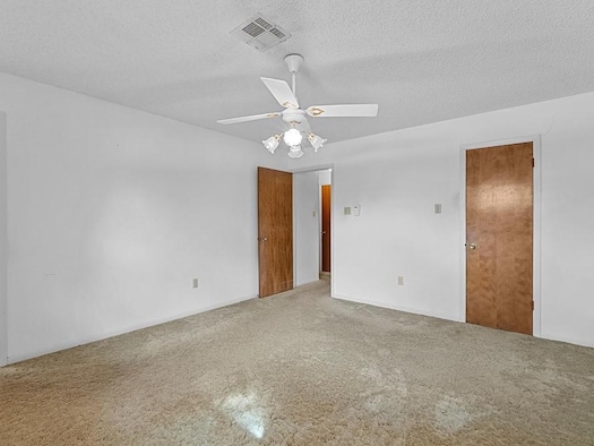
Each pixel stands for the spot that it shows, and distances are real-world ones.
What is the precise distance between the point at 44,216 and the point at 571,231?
4.94 m

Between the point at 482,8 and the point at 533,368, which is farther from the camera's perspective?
the point at 533,368

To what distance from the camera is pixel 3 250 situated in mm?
2496

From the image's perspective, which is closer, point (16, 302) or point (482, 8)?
point (482, 8)

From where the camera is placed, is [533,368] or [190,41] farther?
[533,368]

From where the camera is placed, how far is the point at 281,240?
17.3 ft

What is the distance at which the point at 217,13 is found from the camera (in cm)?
184

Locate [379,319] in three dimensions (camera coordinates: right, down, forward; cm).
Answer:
(98, 117, 385)

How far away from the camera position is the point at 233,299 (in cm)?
448

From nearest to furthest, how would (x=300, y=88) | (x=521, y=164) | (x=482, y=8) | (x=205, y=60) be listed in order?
(x=482, y=8), (x=205, y=60), (x=300, y=88), (x=521, y=164)

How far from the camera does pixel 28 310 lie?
8.56ft

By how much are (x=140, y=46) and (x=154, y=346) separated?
2.54m

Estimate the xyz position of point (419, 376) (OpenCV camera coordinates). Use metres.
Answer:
(0.94, 1.19, 2.48)

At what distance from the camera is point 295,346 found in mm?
2996

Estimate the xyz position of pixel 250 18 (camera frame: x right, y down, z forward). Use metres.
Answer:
(-0.28, -1.19, 1.85)

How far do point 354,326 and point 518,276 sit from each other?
1.82 m

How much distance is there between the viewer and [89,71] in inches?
98.8

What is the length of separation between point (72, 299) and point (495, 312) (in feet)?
14.4

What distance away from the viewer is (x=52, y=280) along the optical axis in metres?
2.76

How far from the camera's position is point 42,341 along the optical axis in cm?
268

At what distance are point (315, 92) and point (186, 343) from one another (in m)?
2.70

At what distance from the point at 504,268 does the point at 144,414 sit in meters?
3.69

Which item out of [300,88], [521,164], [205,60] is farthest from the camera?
[521,164]
